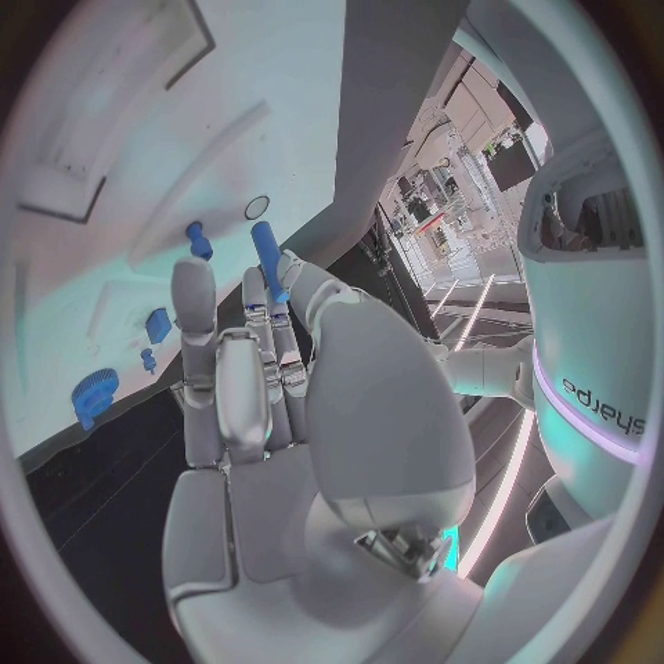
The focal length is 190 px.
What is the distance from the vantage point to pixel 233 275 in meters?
0.20

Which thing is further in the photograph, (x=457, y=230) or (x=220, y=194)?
(x=457, y=230)

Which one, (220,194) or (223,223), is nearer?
(220,194)

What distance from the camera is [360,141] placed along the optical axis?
0.15 meters

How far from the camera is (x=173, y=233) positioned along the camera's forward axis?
0.283 feet

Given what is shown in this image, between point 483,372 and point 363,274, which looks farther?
point 363,274

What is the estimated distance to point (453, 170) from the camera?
1.74 meters

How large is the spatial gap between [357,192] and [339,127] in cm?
15.4

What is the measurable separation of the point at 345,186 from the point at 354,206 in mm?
99

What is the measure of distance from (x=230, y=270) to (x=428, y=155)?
249.5 cm

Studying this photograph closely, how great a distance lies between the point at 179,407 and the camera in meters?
0.71

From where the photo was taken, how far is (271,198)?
0.14 m

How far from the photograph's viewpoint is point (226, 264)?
167mm

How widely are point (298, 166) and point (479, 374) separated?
1.497ft

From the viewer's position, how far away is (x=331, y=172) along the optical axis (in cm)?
16.6

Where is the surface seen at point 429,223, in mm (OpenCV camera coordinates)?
(1563, -1290, 2350)

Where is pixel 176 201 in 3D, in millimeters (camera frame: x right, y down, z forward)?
(-81, -56, 72)

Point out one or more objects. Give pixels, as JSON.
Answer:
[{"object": "blue peg", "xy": [267, 260]}]
